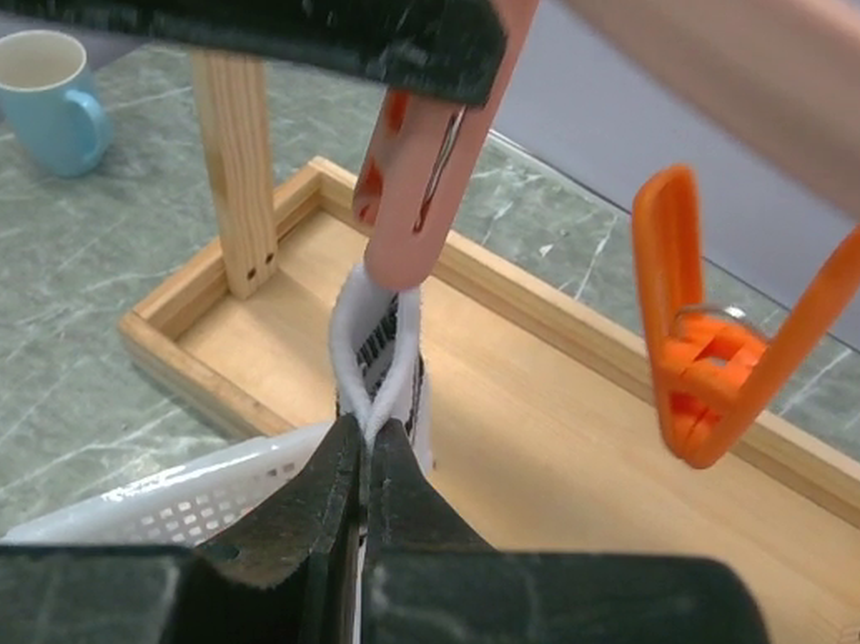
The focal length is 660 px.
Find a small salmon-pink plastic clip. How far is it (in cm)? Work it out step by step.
Pixel: (425, 147)
Opposite edges: (384, 99), (485, 139)
Span in pixels = sqrt((485 - 384)**2 + (139 - 99)**2) = 109 px
Actual span ~ 2.0 cm
Depth = focal length * actual span / span in pixels = 660 * 2.0 / 109 = 12.1 cm
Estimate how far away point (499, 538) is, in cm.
46.0
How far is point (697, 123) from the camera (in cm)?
57.8
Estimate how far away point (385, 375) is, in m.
0.155
